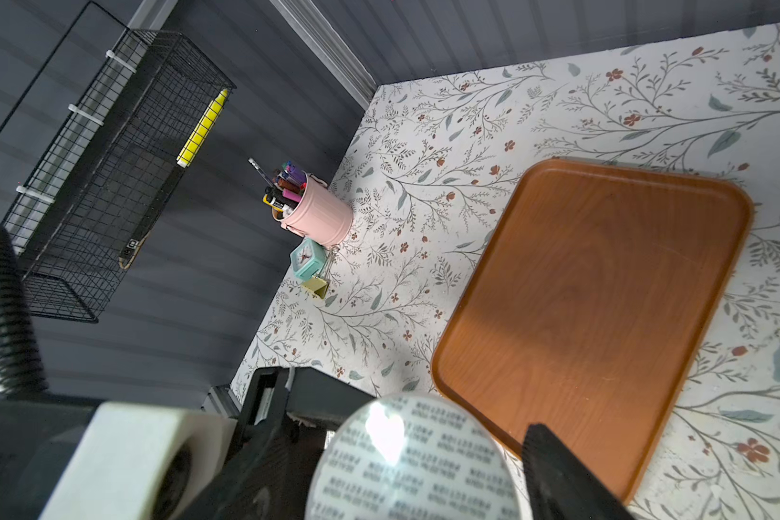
What's the minimum gripper opening that fits around the pink metal bucket (meters)? A rough figure will do. Leave out the unit.
=> 0.11
Which one is more in the foreground, the pink metal bucket or the orange-brown wooden tray?
=> orange-brown wooden tray
